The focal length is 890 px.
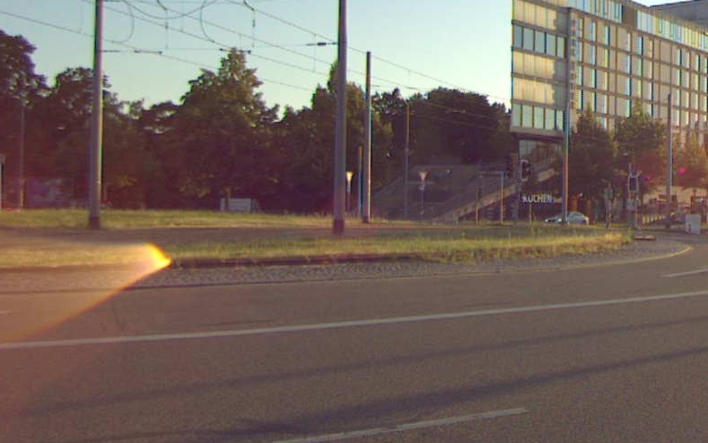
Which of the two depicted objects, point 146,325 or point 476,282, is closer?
point 146,325

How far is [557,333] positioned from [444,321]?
135 centimetres

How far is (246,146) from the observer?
7316 centimetres

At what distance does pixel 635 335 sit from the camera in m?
8.69

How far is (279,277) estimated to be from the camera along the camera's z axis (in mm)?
13961

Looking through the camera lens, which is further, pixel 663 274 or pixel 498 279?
pixel 663 274

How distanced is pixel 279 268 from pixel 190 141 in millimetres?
63442

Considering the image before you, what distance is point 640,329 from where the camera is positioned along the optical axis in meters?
9.10

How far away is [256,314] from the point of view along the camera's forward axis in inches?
404

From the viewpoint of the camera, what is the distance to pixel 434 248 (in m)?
18.2

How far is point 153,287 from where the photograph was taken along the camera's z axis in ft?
42.7

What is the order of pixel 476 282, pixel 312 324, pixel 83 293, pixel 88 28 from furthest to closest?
pixel 88 28
pixel 476 282
pixel 83 293
pixel 312 324

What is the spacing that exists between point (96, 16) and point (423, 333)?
1012 inches

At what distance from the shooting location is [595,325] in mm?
9346

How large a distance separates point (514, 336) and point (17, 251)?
11800mm

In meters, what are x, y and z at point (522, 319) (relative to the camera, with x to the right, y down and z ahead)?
(1.86, 1.05, 9.73)

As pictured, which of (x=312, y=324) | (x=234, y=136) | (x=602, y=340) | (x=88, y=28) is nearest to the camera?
(x=602, y=340)

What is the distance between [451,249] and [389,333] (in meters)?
9.50

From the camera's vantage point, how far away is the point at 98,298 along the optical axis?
38.4 ft

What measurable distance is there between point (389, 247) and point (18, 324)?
8811mm

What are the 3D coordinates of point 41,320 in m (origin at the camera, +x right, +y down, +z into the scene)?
(-3.05, 0.95, 10.02)

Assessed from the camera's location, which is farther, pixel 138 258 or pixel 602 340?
pixel 138 258

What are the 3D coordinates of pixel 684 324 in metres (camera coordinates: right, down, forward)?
(3.64, 1.12, 9.41)
